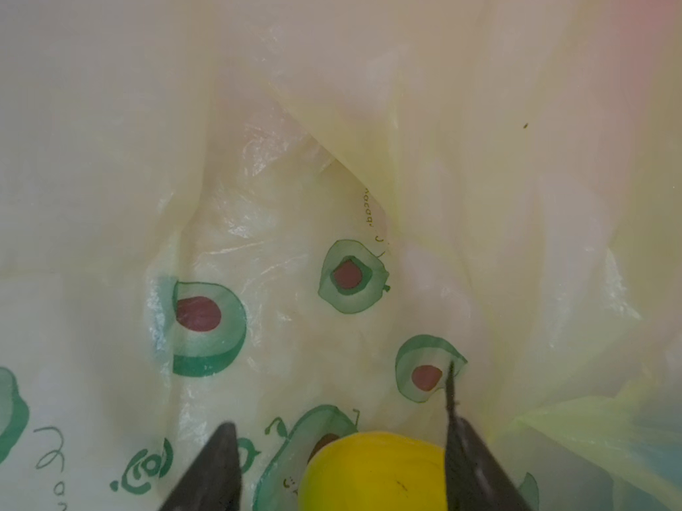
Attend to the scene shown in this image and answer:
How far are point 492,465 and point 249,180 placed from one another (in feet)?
0.660

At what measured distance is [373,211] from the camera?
28.4 cm

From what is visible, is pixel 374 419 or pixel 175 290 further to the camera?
pixel 374 419

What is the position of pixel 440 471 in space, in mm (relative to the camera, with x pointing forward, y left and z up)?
(226, -48, -94)

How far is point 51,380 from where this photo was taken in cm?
20.0

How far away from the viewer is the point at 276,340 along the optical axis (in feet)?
0.806

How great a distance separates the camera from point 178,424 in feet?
0.714

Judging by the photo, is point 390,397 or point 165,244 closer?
point 165,244

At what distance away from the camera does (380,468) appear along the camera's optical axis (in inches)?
8.58

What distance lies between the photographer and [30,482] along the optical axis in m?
0.191

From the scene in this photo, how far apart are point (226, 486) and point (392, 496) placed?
0.466 ft

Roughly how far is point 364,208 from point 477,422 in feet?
0.468

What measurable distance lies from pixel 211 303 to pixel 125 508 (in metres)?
0.086

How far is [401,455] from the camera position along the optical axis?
8.95 inches

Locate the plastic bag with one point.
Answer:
(8, 121)

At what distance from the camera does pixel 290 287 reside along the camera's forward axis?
0.831ft

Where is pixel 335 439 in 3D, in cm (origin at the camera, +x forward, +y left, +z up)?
(25.0, 0.3, -8.9)
